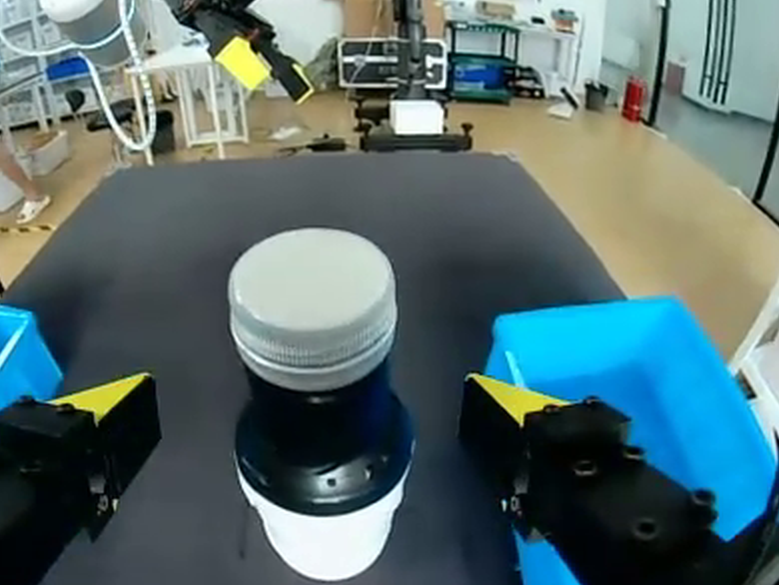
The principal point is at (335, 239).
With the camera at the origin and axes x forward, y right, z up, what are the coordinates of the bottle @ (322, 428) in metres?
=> (0.103, -0.002, -0.050)
